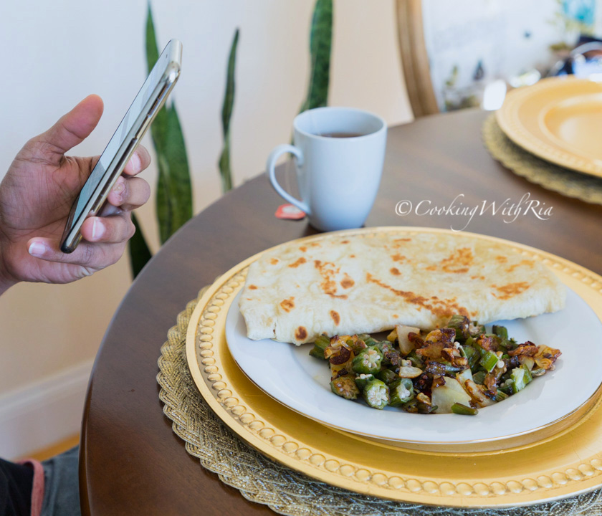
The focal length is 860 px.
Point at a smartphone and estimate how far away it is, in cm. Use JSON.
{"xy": [124, 142], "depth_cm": 50.7}
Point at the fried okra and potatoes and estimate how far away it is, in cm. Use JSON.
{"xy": [434, 367], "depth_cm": 51.0}
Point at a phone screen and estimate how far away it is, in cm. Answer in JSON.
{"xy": [120, 136], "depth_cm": 55.0}
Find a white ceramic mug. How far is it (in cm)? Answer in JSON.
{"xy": [335, 165], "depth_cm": 69.1}
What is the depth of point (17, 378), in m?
1.207
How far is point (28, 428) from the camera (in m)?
1.249
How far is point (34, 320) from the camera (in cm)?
118.8
